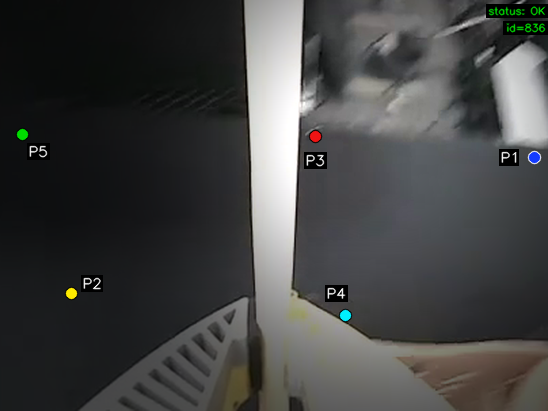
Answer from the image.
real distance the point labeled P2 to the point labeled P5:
5.3 in
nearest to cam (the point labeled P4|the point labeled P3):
The point labeled P4
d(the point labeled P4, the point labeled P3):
5.8 in
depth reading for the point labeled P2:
15.6 in
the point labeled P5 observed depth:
17.9 in
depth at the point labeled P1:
19.5 in
